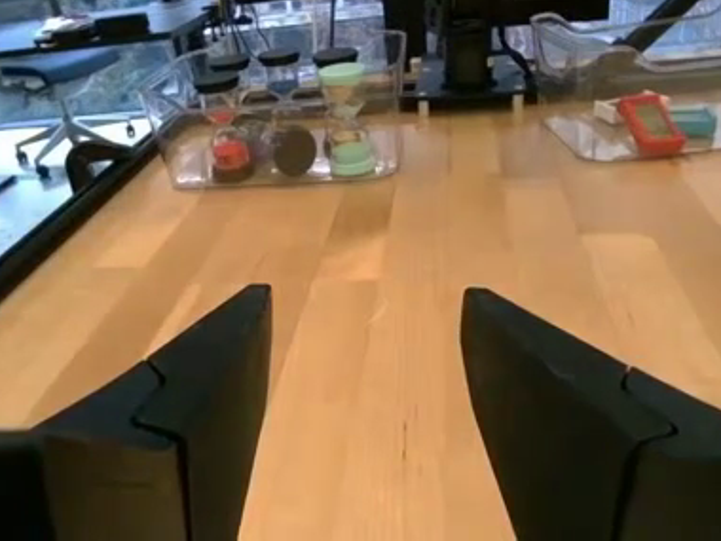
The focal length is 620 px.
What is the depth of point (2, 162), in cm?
352.3
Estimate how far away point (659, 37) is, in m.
0.583
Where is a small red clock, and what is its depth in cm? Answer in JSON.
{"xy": [657, 133], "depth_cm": 53.9}
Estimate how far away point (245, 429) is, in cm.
8.4
